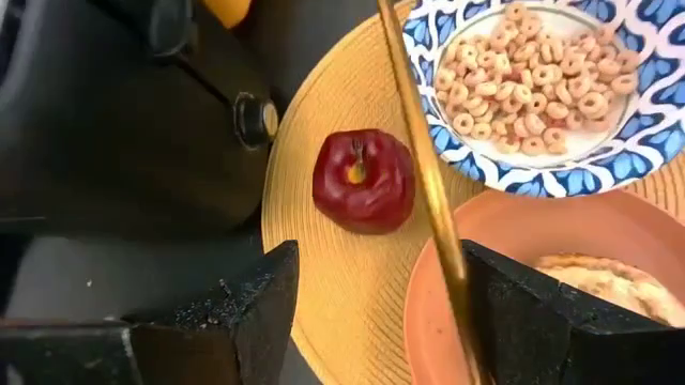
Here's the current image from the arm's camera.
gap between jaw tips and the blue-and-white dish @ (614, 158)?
176mm
